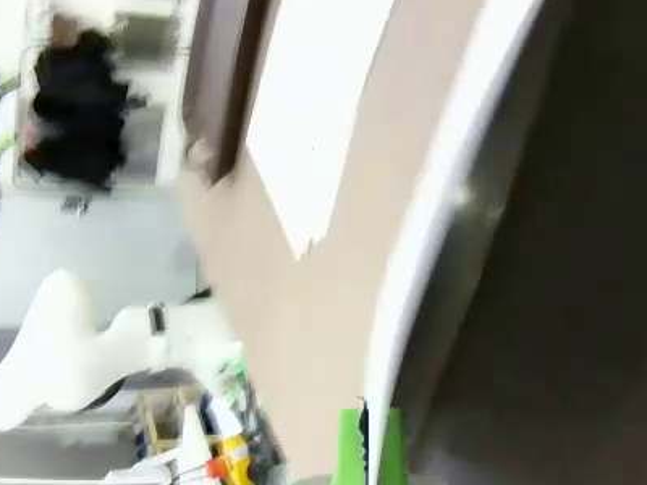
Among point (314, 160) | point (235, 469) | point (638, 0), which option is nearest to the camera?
point (638, 0)

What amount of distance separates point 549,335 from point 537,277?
2.7 centimetres

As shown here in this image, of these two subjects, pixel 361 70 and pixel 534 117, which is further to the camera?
pixel 361 70

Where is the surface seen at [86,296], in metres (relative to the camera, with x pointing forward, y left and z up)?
(0.972, 0.419, -0.091)

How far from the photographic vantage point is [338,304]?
17.43 inches

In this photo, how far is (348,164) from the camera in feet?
1.42

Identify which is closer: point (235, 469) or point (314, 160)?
point (314, 160)

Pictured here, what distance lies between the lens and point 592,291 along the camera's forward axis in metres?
0.22

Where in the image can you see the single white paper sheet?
[338,36]

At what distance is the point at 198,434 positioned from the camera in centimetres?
132.2

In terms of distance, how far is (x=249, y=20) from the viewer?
2.023 feet

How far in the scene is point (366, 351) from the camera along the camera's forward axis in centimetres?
40.2

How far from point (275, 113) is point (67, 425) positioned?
4.34 meters

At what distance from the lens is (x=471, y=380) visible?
28.8cm

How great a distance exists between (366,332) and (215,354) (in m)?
0.63

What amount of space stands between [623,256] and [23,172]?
4757 millimetres

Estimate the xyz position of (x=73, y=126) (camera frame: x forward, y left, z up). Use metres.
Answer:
(4.049, 1.872, 0.872)

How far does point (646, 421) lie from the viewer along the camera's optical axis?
0.625 ft
